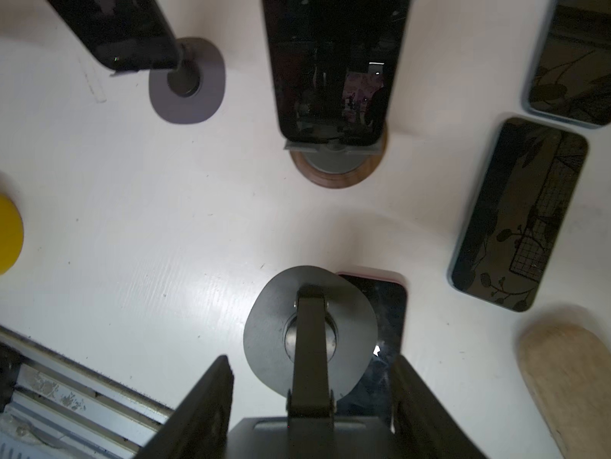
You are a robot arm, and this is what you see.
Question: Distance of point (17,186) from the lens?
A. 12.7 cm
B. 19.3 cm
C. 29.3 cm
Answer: C. 29.3 cm

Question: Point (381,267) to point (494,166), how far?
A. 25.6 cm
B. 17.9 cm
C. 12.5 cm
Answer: C. 12.5 cm

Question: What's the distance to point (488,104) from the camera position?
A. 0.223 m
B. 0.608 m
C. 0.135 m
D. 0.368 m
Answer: A. 0.223 m

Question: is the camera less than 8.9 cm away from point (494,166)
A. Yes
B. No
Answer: B. No

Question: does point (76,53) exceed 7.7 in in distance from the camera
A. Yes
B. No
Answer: A. Yes

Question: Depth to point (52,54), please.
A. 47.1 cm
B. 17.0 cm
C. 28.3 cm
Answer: C. 28.3 cm

